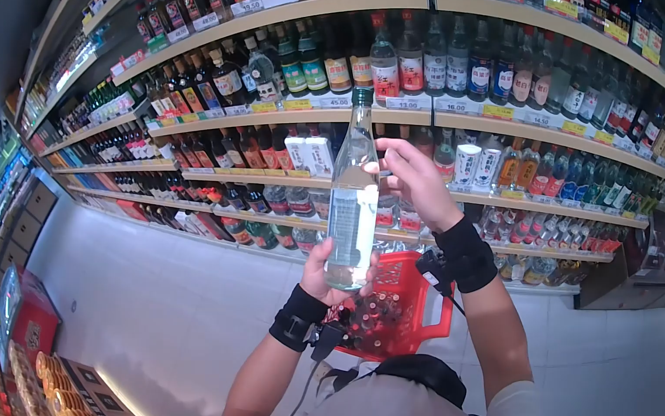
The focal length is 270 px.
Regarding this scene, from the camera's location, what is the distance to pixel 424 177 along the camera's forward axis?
32.1 centimetres

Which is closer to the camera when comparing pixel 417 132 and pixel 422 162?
pixel 422 162

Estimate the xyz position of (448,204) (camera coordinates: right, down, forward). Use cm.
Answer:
(14.2, -0.5, 31.0)

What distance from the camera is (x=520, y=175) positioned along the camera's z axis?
0.770 metres

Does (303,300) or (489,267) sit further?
(303,300)

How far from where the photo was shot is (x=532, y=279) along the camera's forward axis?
3.916 ft

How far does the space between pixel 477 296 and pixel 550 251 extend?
1096mm

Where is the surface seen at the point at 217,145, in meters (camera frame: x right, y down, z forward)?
(-0.532, -0.296, 1.153)

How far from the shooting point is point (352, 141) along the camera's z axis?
34.3 cm

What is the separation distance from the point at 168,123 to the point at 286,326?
3.476 ft

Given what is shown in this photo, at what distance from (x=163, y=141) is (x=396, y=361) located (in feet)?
4.691

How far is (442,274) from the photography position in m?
0.357

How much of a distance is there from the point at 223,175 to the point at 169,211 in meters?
1.211

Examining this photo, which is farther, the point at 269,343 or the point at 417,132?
the point at 417,132

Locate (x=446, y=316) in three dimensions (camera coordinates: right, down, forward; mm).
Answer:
(321, 302, 663)

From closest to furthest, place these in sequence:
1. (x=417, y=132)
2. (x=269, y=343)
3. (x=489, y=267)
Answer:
1. (x=489, y=267)
2. (x=269, y=343)
3. (x=417, y=132)

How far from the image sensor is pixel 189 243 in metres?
2.320

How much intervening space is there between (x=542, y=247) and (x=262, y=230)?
1659mm

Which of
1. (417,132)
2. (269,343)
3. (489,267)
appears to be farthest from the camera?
(417,132)

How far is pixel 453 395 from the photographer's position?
17.00 inches

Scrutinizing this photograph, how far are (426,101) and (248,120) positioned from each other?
1.948ft

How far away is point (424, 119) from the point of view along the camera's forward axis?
2.277 ft

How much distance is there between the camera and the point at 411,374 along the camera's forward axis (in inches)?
19.33
